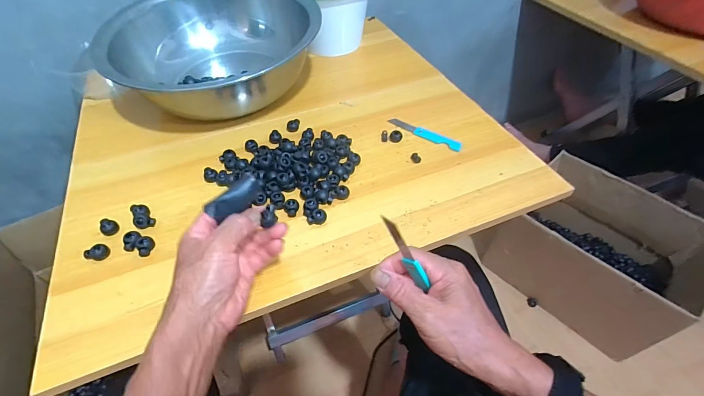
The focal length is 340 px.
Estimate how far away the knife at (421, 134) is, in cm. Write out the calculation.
Edge pixels: (388, 119), (461, 148)
True size across the view ≈ 11.7 cm
Size in the image = √((461 − 388)² + (148 − 119)²) = 79 px
Distance from the camera = focal length × true size ÷ size in the image = 340 × 11.7 ÷ 79 = 50.4 cm
